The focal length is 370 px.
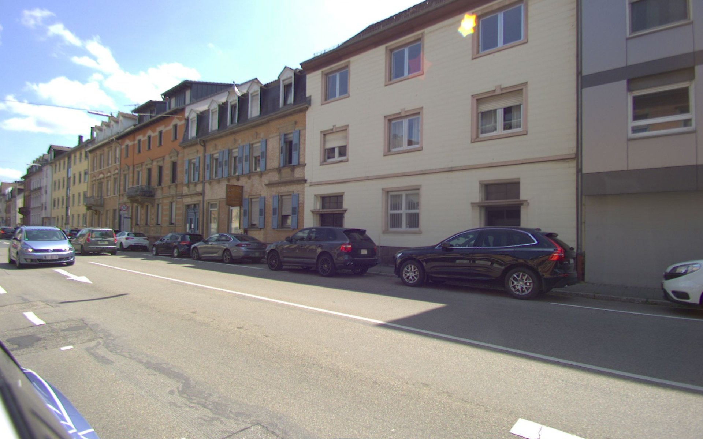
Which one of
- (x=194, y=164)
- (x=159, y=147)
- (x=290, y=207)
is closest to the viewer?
(x=290, y=207)

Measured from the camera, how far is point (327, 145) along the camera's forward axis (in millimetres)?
18236

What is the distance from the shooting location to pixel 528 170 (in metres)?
11.9

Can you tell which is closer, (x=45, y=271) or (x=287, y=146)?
(x=45, y=271)

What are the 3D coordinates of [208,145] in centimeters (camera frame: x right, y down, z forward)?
(-988, -506, 2626)

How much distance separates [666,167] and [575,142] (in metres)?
2.33

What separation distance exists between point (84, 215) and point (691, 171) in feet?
184

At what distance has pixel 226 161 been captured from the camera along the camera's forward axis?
79.8ft

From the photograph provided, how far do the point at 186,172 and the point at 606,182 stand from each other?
26.4 meters

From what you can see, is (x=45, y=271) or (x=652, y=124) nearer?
(x=652, y=124)

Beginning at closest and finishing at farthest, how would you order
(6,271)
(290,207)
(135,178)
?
1. (6,271)
2. (290,207)
3. (135,178)

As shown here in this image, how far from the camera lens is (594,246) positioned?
10.7m

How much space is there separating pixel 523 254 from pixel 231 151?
20474 millimetres

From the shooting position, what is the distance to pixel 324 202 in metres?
19.0

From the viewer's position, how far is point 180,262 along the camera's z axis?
58.9ft

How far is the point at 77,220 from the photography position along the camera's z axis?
160 ft

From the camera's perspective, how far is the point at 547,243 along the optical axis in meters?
8.11

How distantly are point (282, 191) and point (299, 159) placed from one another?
6.75 feet

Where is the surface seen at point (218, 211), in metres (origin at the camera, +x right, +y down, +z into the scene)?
(-8.77, -0.46, 24.98)

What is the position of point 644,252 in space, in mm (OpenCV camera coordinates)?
(8120, 917, 9936)

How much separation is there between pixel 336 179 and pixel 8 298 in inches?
484

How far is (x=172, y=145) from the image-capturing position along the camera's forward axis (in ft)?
98.7

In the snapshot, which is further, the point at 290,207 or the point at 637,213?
the point at 290,207
